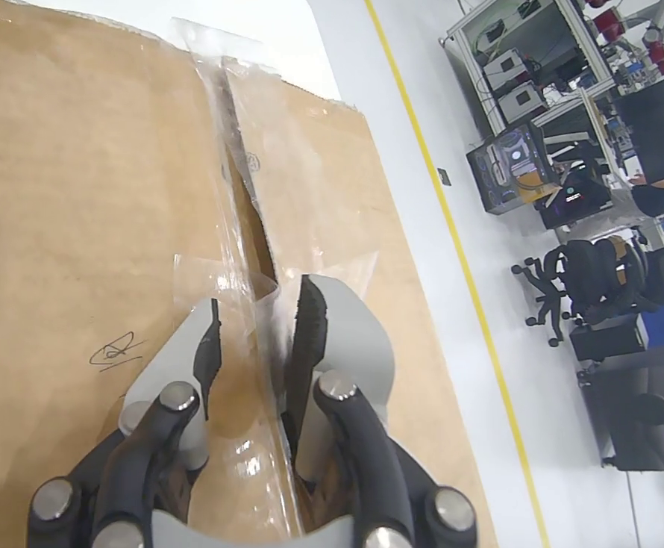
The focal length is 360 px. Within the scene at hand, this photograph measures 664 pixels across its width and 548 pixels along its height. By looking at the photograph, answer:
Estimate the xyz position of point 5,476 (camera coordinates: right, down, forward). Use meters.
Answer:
(-0.081, 0.051, 0.070)

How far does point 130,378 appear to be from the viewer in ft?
0.33

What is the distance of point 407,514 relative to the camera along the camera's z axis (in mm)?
62

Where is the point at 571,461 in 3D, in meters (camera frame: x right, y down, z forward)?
(1.639, 1.279, 2.557)

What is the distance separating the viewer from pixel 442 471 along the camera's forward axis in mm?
196

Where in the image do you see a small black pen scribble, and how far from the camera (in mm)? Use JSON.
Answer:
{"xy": [117, 353], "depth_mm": 99}

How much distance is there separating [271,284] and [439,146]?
2643 millimetres

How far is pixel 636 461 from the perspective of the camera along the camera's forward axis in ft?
9.49

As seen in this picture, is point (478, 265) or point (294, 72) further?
point (478, 265)

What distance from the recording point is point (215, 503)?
104 mm

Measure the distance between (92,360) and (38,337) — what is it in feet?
0.05

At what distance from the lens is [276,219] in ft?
0.54

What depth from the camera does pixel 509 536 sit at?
68.01 inches

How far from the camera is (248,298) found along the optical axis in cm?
13.9

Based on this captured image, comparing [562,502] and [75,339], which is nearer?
[75,339]

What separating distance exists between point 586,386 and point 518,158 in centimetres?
194.6

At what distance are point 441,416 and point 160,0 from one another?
515 millimetres

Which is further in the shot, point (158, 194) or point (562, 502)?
point (562, 502)
